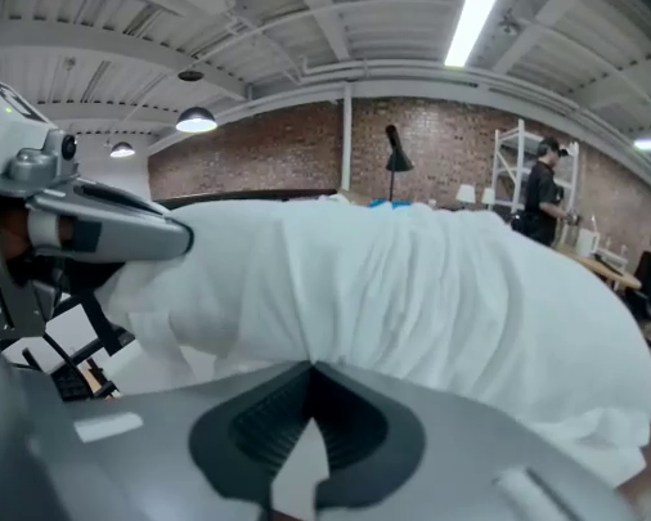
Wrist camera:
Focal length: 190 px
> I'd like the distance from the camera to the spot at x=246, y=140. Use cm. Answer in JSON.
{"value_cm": 311.4}
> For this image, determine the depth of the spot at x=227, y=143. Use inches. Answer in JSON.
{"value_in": 127.5}
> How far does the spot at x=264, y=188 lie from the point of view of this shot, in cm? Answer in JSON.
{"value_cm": 331.7}
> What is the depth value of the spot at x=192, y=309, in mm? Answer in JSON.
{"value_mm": 109}
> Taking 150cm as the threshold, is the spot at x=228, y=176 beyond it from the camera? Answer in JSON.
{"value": true}
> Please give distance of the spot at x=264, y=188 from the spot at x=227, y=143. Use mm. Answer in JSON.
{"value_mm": 1302}
